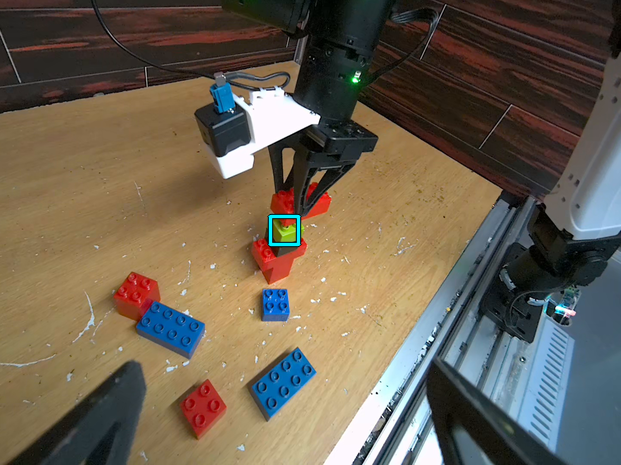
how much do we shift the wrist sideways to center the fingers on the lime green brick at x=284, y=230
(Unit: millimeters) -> Right: 8mm
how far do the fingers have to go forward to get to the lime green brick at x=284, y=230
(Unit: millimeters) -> 213mm
